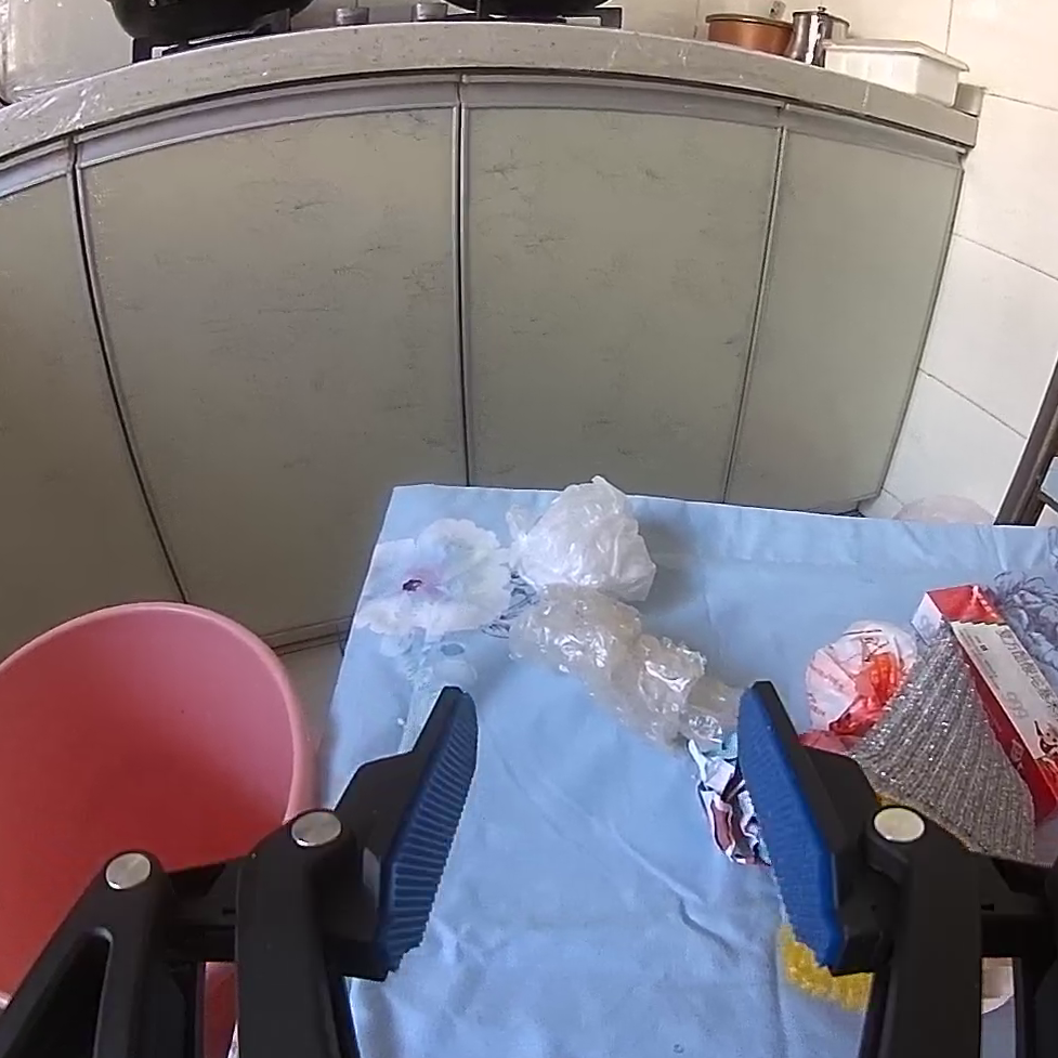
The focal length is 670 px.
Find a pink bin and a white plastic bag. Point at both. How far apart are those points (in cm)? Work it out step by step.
Pink bin: pixel (151, 725), depth ≈ 31.5 cm
White plastic bag: pixel (584, 538), depth ≈ 29.9 cm
Gap across the image ≈ 28.3 cm
Depth gap = 31.5 - 29.9 = 1.6 cm
Straight-line distance = √(gap across the image² + depth gap²) = √(28.3² + 1.6²) = 28.3 cm
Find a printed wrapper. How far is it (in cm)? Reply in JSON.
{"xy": [1035, 729], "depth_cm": 25.6}
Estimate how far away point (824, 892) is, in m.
0.070
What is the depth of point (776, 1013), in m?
0.181
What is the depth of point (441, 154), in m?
0.577
